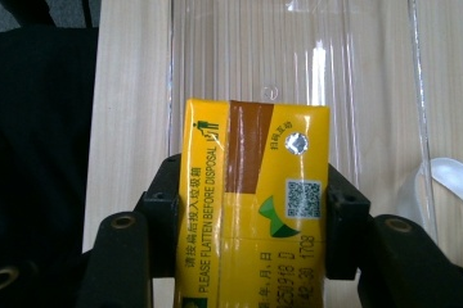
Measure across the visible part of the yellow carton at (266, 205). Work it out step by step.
Real span ≈ 3.9 cm
Edge pixels: (180, 202), (324, 208)
Span in the image = sqrt((324 - 180)^2 + (208 - 202)^2) = 144 px
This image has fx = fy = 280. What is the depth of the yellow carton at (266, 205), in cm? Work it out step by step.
Distance = focal length * real span / span in the image = 280 * 3.9 / 144 = 7.6 cm
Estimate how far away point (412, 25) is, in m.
0.26
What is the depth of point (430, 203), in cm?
24.0
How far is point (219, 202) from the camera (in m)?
0.08
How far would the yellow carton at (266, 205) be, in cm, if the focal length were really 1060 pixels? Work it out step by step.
Distance = focal length * real span / span in the image = 1060 * 3.9 / 144 = 28.7 cm
